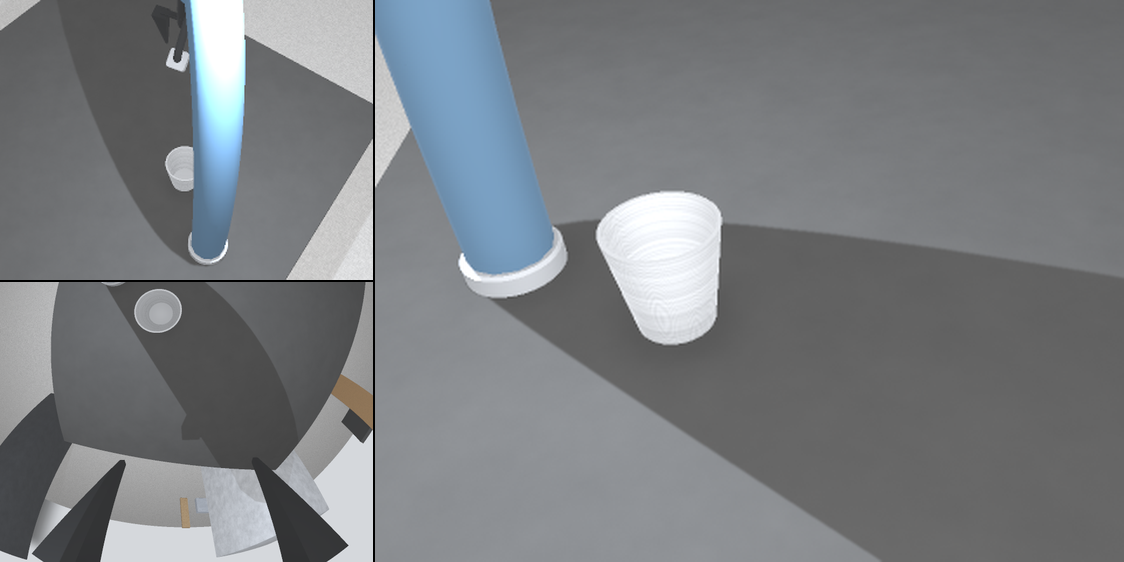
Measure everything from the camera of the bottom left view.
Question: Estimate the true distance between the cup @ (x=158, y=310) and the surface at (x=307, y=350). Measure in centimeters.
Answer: 47.5

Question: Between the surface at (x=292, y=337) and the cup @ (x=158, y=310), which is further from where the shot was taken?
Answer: surface at (x=292, y=337)

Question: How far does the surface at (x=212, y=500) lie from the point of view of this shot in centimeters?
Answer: 126.8

